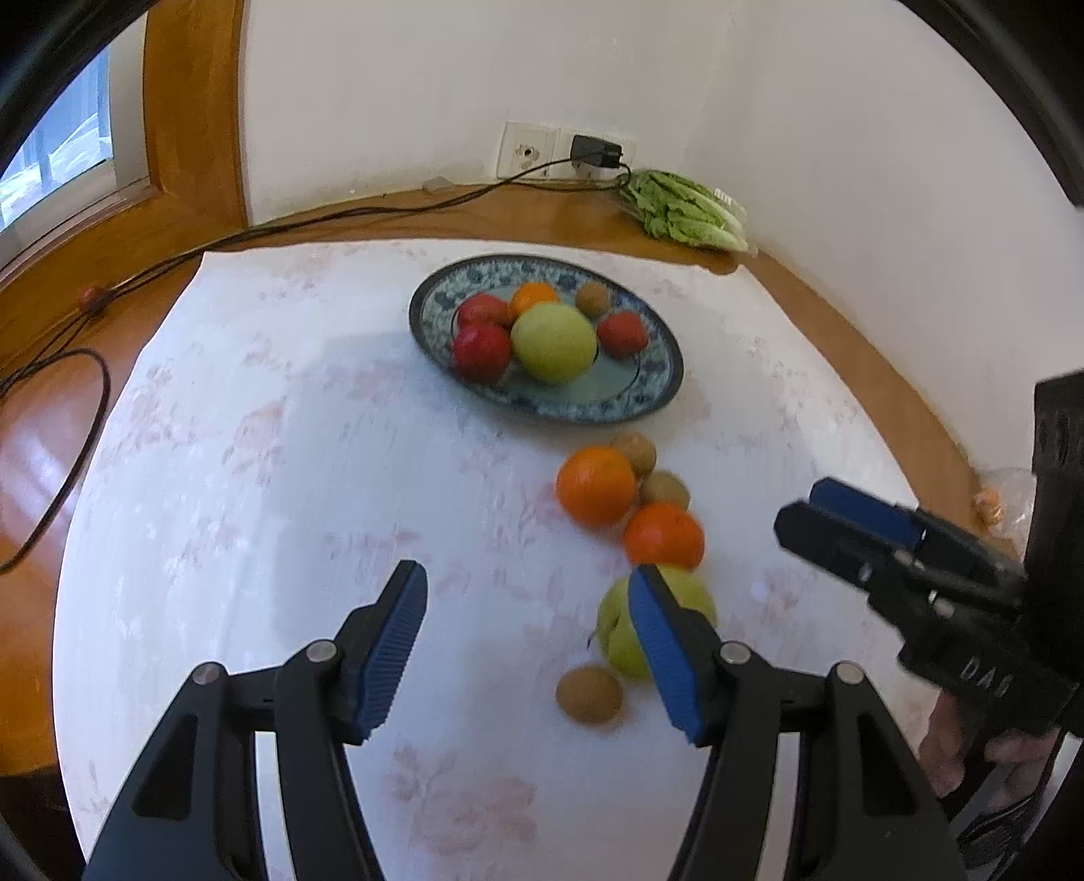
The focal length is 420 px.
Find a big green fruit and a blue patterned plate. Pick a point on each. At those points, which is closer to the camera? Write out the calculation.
Big green fruit: at (555, 343), depth ≈ 20.7 cm
Blue patterned plate: at (627, 390), depth ≈ 24.3 cm
Depths: 20.7 < 24.3
Closer: big green fruit
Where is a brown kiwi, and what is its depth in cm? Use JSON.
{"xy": [589, 692], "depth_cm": 12.6}
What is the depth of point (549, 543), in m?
0.180
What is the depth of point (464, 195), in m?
0.396
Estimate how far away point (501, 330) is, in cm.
21.1
